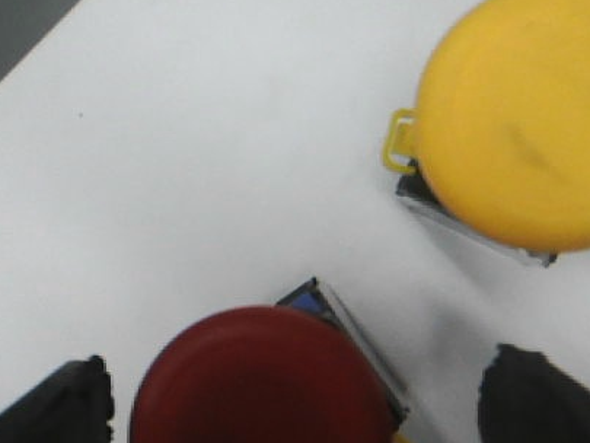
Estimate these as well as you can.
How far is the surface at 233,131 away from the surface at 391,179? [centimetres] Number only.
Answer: 4.2
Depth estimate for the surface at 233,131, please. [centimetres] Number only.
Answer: 18.3
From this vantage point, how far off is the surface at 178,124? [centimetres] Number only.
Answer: 18.6
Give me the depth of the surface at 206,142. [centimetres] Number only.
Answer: 18.4
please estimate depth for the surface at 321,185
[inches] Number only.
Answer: 7.0
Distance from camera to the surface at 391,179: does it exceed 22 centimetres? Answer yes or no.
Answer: No
